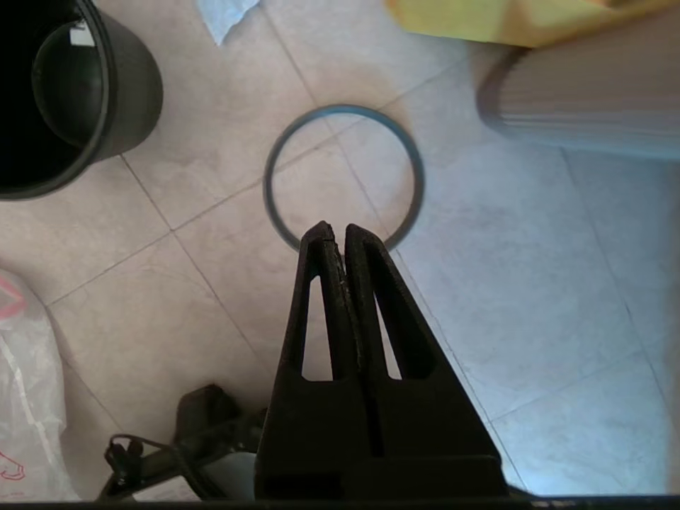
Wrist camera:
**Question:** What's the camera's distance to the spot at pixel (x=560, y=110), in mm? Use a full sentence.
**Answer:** The spot at pixel (x=560, y=110) has a depth from the camera of 491 mm.

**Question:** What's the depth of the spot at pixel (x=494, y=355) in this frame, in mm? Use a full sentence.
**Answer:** The spot at pixel (x=494, y=355) appears at a camera distance of 847 mm.

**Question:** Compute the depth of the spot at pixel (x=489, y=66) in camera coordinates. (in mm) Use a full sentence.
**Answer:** The distance between the lens and the spot at pixel (x=489, y=66) is 704 mm.

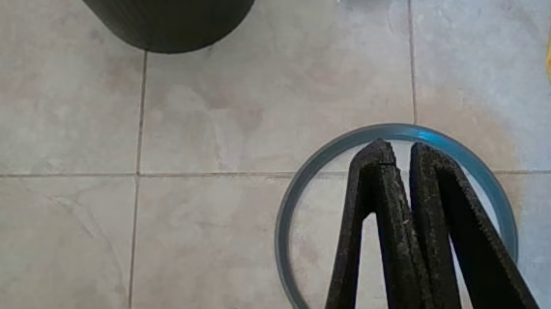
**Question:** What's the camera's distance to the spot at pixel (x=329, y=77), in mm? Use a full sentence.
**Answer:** The spot at pixel (x=329, y=77) has a depth from the camera of 709 mm.

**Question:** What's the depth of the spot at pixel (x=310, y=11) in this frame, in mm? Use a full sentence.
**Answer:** The spot at pixel (x=310, y=11) appears at a camera distance of 734 mm.

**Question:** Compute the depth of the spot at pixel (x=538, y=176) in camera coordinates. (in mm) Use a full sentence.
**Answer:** The distance between the lens and the spot at pixel (x=538, y=176) is 655 mm.

